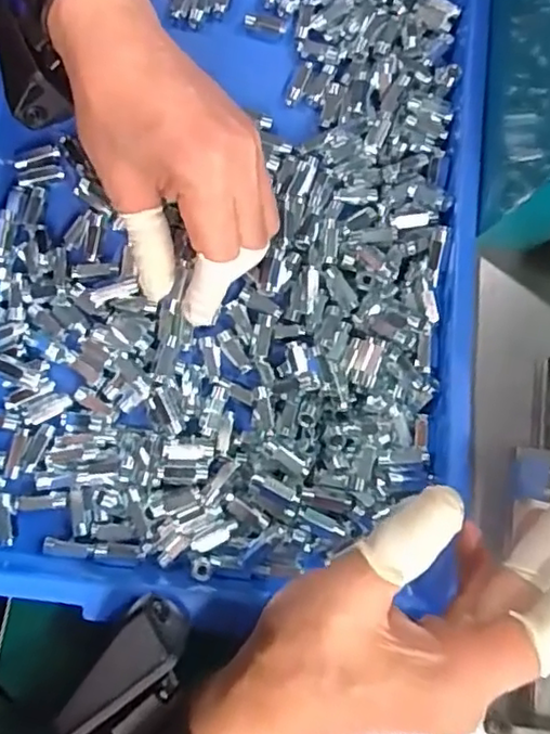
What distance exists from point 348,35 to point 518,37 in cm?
10.8

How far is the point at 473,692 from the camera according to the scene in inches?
10.26

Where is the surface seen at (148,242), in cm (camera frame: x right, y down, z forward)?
(-6.2, -6.2, 31.7)

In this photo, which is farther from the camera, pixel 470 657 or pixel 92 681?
pixel 92 681

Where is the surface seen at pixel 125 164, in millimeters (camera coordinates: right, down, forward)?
(-69, -93, 290)

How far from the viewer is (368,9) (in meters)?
0.405

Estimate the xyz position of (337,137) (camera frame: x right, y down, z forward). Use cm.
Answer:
(3.8, -14.3, 39.8)

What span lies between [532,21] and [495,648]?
14.21 inches

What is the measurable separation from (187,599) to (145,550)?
0.042 meters

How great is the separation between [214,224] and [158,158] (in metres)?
0.038

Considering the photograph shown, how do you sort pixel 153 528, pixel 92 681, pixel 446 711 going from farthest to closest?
pixel 153 528
pixel 92 681
pixel 446 711

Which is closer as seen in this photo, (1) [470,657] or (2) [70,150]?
(1) [470,657]

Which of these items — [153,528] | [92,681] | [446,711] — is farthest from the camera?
[153,528]

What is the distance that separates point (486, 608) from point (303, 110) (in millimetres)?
295

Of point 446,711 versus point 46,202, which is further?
point 46,202

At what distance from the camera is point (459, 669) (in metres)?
0.263

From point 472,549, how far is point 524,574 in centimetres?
3.7

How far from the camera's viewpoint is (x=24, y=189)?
0.383 metres

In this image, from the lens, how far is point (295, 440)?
370mm

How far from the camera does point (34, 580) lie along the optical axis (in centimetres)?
33.3

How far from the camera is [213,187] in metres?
0.282

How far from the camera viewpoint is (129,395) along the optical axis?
0.377 meters

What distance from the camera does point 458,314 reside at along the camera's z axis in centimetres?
37.3
